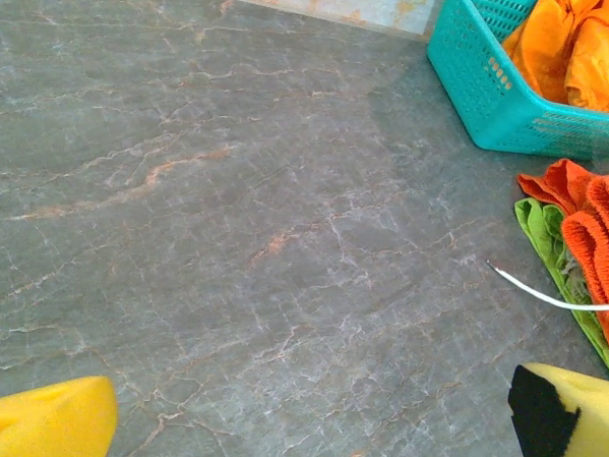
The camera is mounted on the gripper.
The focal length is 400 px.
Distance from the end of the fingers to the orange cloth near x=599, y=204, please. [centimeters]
Roughly 44.3 centimeters.
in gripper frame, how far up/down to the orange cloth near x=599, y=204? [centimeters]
Down 7.5 centimeters.
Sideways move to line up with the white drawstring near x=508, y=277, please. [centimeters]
Right 20.6 centimeters.
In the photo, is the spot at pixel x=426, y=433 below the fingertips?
Yes.
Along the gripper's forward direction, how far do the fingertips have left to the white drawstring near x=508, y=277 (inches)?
Roughly 11.4 inches.
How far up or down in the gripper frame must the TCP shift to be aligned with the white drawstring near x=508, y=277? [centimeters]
Down 14.5 centimeters.
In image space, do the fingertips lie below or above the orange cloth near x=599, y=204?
Below.
